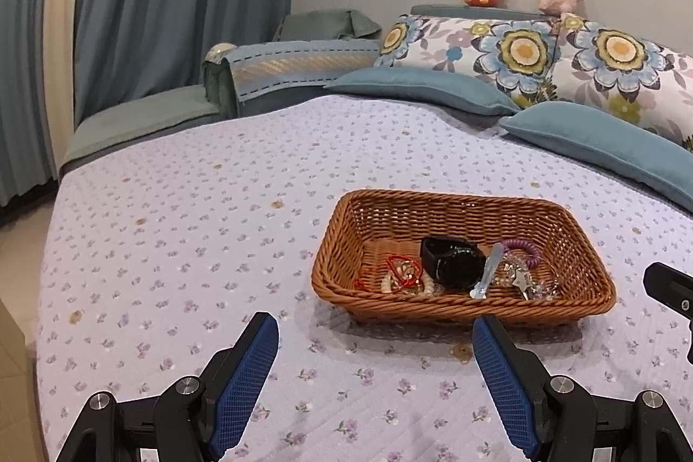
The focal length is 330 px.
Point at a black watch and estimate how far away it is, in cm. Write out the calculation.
Location: (452, 262)
Endpoints: (421, 260), (484, 268)
Size in the image = √((484 - 421)² + (268 - 260)²) = 64 px
Real size ≈ 6.4 cm
Depth = focal length × real size / size in the image = 330 × 6.4 / 64 = 33.0 cm
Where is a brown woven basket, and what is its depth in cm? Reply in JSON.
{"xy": [574, 232], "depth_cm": 34.2}
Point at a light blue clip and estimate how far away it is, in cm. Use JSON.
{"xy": [485, 275], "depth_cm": 32.9}
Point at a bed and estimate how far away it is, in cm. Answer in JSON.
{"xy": [167, 238], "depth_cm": 39.5}
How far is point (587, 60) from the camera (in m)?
0.76
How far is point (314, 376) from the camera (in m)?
0.25
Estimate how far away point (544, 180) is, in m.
0.61
